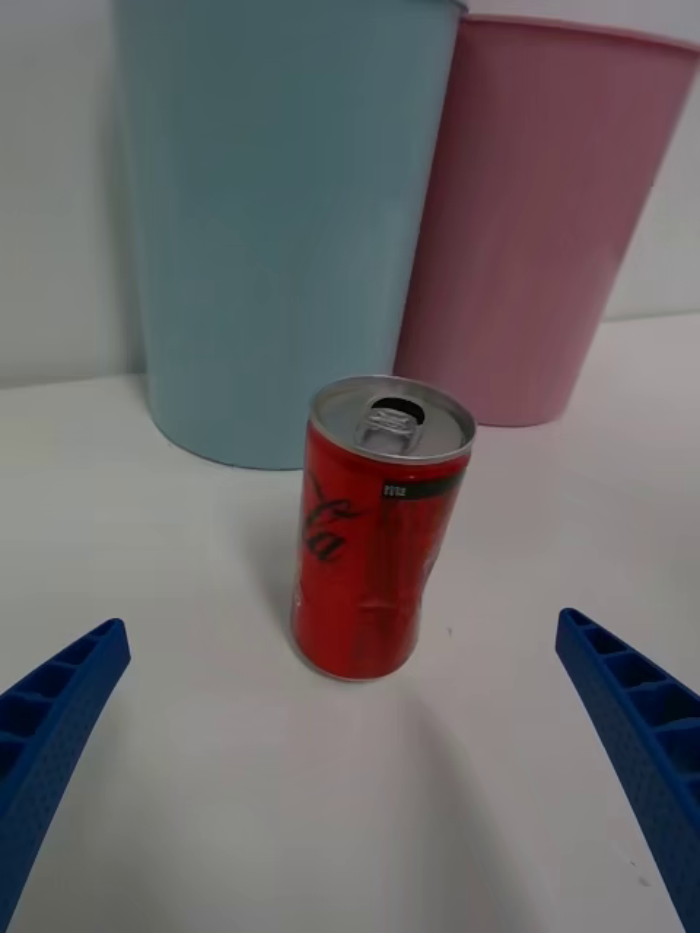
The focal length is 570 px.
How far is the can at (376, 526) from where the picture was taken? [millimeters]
167 millimeters.

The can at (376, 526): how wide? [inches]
2 inches.

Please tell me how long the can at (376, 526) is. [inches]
4 inches.

